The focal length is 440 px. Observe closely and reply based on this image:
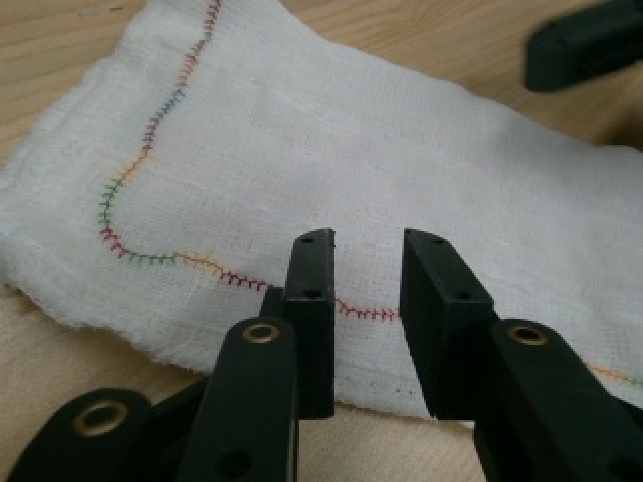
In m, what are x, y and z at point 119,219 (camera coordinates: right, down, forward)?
(-0.058, -0.006, 0.124)

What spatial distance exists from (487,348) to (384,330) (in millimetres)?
63

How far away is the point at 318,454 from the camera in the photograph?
0.378 ft

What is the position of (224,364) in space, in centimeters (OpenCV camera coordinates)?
(-1.4, 1.7, 6.1)

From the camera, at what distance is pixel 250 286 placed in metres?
0.126

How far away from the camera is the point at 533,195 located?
18.3cm

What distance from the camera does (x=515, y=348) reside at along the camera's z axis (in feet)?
0.213

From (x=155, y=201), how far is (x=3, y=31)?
8.0cm

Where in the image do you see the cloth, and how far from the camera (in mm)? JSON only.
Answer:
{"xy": [422, 163], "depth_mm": 173}

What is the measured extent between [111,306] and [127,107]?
6.9cm

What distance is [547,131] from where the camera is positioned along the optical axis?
206 millimetres

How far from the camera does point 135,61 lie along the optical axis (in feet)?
0.501

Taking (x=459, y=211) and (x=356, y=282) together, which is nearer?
(x=356, y=282)

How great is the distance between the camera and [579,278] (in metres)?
0.167

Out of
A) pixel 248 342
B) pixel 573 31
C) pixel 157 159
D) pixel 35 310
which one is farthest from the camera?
pixel 573 31

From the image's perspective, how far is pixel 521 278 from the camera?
15.8cm

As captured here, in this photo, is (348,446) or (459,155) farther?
(459,155)

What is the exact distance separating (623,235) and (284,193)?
145 mm
